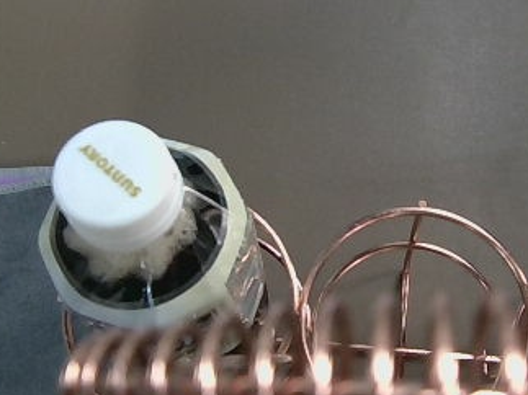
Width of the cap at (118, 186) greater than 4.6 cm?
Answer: No.
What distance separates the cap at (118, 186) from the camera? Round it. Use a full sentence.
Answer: Measured from the camera, the cap at (118, 186) is 7 in away.
